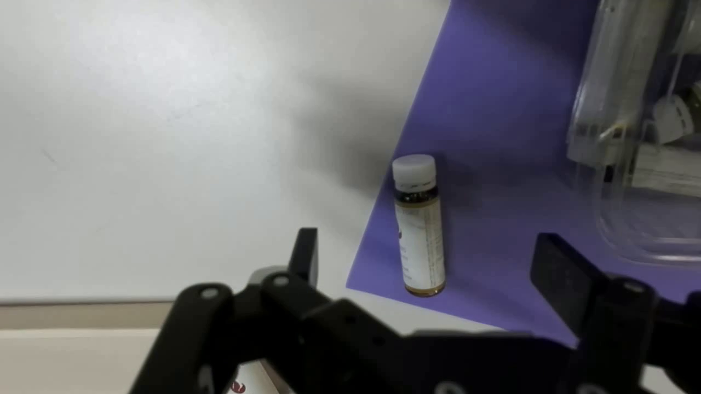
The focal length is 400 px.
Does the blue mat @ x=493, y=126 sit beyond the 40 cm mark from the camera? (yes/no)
no

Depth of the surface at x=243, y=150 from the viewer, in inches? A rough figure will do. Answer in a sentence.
In camera coordinates, the surface at x=243, y=150 has a depth of 8 in.

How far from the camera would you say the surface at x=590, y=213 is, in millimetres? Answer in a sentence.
From where the picture was taken, the surface at x=590, y=213 is about 233 mm away.

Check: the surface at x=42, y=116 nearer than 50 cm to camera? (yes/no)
yes

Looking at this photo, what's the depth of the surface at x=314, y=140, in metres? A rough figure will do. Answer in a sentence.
The distance from the camera to the surface at x=314, y=140 is 0.21 m.

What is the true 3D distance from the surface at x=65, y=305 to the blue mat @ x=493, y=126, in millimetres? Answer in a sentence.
The surface at x=65, y=305 and the blue mat @ x=493, y=126 sit about 277 mm from each other.

